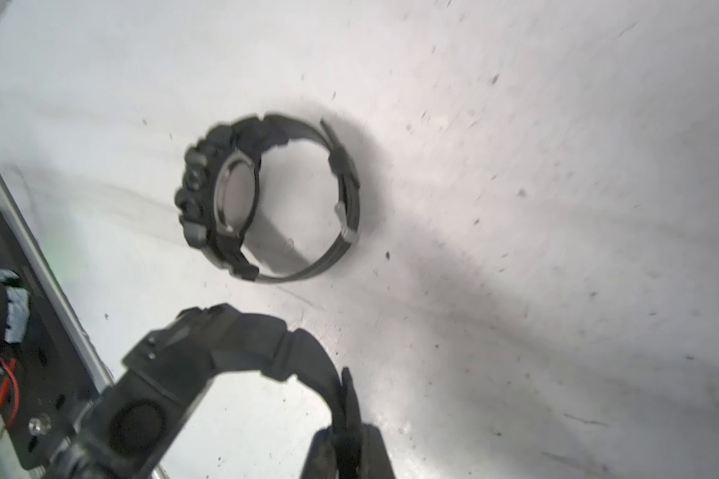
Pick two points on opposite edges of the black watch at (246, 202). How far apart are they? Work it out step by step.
True span: about 8.4 cm
Edges: (181, 213), (359, 185)
Span in pixels = sqrt((359 - 181)^2 + (213 - 185)^2) = 180 px
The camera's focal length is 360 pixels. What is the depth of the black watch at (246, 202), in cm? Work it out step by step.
Distance = focal length * true span / span in pixels = 360 * 8.4 / 180 = 16.8 cm
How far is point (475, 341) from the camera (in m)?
0.150
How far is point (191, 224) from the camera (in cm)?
16.6
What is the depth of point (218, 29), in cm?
22.0
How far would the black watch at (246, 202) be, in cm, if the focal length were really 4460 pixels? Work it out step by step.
Distance = focal length * true span / span in pixels = 4460 * 8.4 / 180 = 208.1 cm
